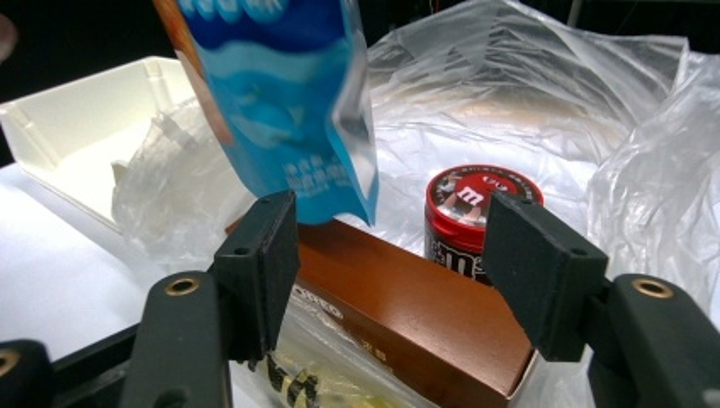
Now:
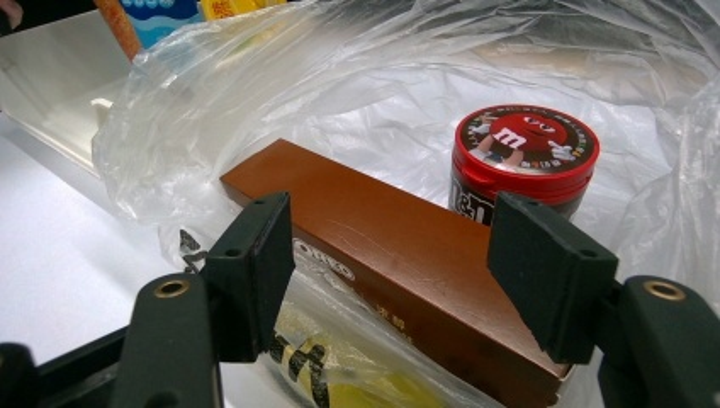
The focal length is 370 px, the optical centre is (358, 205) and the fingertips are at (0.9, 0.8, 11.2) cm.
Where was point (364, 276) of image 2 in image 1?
[350, 315]
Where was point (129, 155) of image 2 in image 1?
[144, 199]
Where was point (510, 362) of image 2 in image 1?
[470, 387]
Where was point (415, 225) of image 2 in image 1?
[393, 270]
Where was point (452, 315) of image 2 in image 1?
[423, 347]
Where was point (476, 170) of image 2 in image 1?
[443, 224]
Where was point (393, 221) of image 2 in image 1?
[374, 267]
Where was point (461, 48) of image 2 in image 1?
[433, 111]
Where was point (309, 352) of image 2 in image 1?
[305, 381]
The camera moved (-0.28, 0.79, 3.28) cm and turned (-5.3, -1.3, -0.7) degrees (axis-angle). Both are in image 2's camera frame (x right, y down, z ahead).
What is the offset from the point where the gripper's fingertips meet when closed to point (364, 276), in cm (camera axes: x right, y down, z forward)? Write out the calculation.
Same point in image 1: (350, 315)
Lens distortion: small
Corrected for the turn = (350, 315) rotated by (5.3, 1.3, 0.7) degrees = (357, 279)
Shift in x = 357 - 364 = -7 px, too small to triangulate
Estimated depth: about 15.6 cm
Right of the camera = (x - centre x) * depth / focal length = (364 - 358) * 15.6 / 370 = 0.3 cm
Down from the camera = (y - centre y) * depth / focal length = (276 - 205) * 15.6 / 370 = 3.0 cm
Offset = (right, down, depth) - fingertips = (0.3, 3.0, 15.6) - (0.9, 0.8, 11.2) = (-0.6, 2.2, 4.4) cm
Between the fingers? no
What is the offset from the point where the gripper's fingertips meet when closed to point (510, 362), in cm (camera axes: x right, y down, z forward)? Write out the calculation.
Same point in image 1: (470, 387)
Lens distortion: small
Corrected for the turn = (470, 387) rotated by (5.3, 1.3, 0.7) degrees = (473, 349)
Shift in x = 473 - 510 = -37 px
Pixels from centre = 473 - 358 = 115 px
Depth = (focal length * move right - pixels from centre * move ahead) / shift = (370 * (-0.28) - 115 * 3.28) / (-37) = (-103.6 - 377.2) / (-37) = -480.8 / (-37) = 13.0 cm
Right of the camera = (x - centre x) * depth / focal length = (510 - 358) * 13.0 / 370 = 5.3 cm
Down from the camera = (y - centre y) * depth / focal length = (362 - 205) * 13.0 / 370 = 5.5 cm
Offset = (right, down, depth) - fingertips = (5.3, 5.5, 13.0) - (0.9, 0.8, 11.2) = (4.4, 4.7, 1.8) cm
Between the fingers? no
